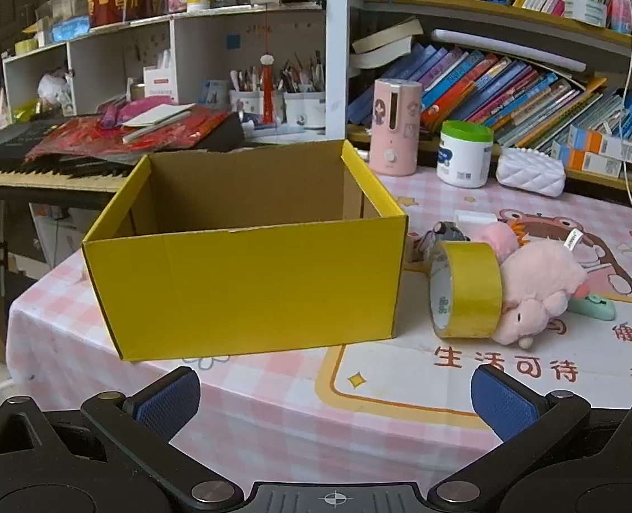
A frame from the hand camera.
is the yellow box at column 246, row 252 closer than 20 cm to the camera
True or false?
false
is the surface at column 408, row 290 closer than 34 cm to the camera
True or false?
false
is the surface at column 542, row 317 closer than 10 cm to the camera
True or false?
false
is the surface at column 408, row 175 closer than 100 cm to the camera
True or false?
true
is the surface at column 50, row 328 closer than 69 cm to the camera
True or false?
true
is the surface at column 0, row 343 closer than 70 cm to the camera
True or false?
false
